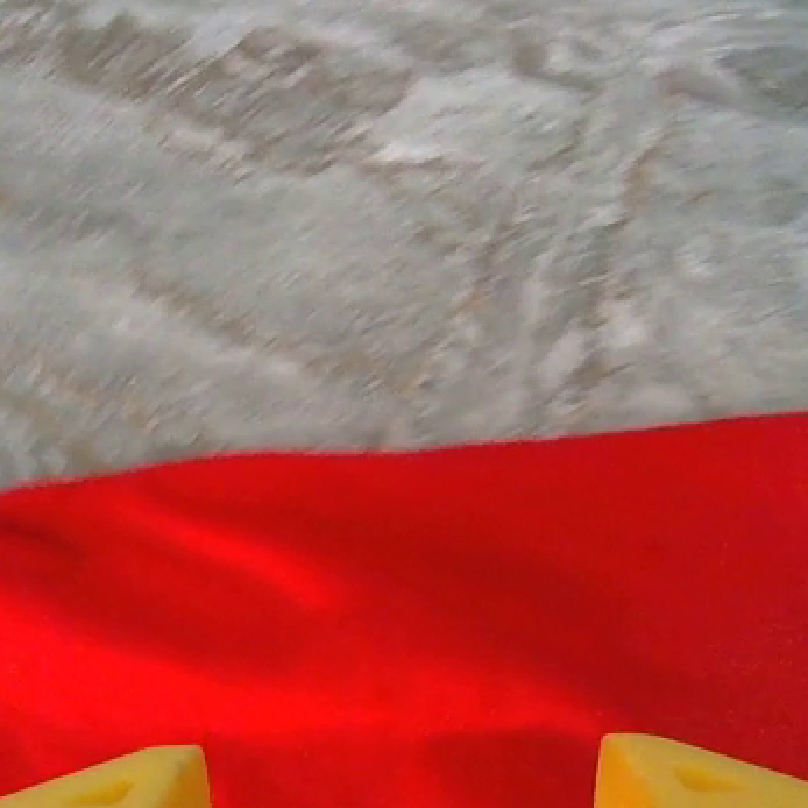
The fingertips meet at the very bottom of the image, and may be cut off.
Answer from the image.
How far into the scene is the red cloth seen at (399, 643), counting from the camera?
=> 182 mm.
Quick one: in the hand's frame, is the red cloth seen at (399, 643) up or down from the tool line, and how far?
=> Down 43 mm.
